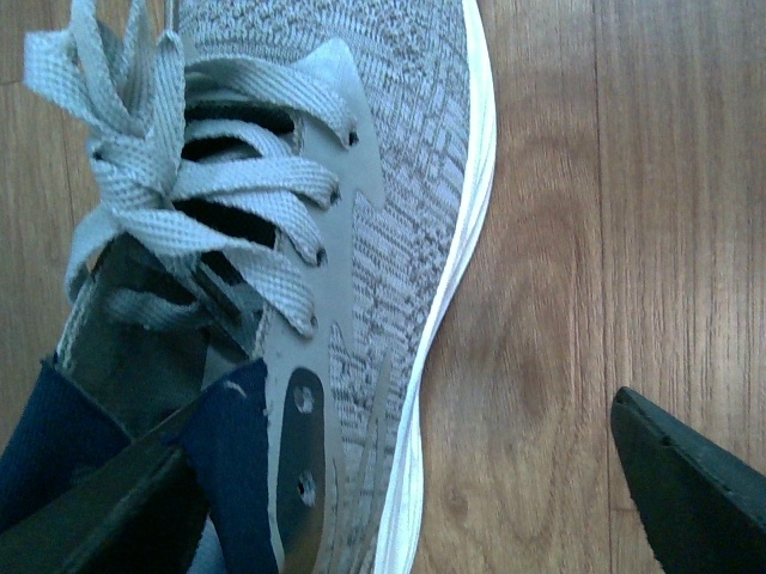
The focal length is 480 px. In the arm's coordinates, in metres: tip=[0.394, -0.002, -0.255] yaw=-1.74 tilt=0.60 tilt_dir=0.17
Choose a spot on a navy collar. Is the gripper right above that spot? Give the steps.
Navy collar: pixel (228, 455)
Where the gripper would land: (447, 365)
Gap right in the picture ≈ -0.023 m
Gap up in the picture ≈ -0.003 m
Picture right, in the arm's axes = (cos(yaw), sin(yaw)) = (cos(-1.74), sin(-1.74)) = (-0.168, -0.986)
Picture up, in the arm's axes = (-sin(yaw), cos(yaw)) = (0.986, -0.168)
Move = gap right × picture right + gap up × picture up = -0.023 × (-0.168, -0.986) + (-0.003) × (0.986, -0.168) = (0.001, 0.023) m
New position = tip + move = (0.394, -0.002) + (0.001, 0.023) = (0.395, 0.021) m
Length of the move = √(0.001² + 0.023²) = 0.023 m
Lined up (within 0.02 m)? 0.023 ≥ 0.02, so no
